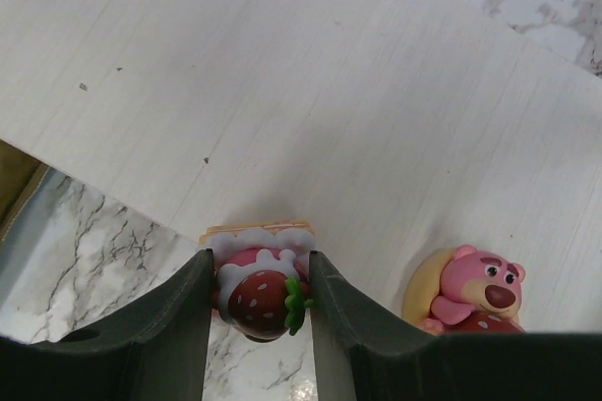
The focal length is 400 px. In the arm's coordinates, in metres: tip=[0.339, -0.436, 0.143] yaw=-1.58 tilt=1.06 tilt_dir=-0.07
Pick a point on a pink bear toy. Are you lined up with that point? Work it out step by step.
Pink bear toy: pixel (478, 299)
Spot straight below the gripper: (262, 260)
Gap right in the image ≈ 0.096 m
Gap up in the image ≈ -0.016 m
Image right, in the arm's axes = (cos(yaw), sin(yaw)) = (cos(-1.58), sin(-1.58)) = (-0.009, -1.000)
Image up, in the arm's axes = (-sin(yaw), cos(yaw)) = (1.000, -0.009)
Move = gap right × image right + gap up × image up = 0.096 × (-0.009, -1.000) + (-0.016) × (1.000, -0.009) = (-0.017, -0.096) m
New position = tip + move = (0.339, -0.436) + (-0.017, -0.096) = (0.322, -0.532) m
Distance to move = √((-0.017)² + (-0.096)²) = 0.097 m
Lined up (within 0.02 m)? 0.097 ≥ 0.02, so no
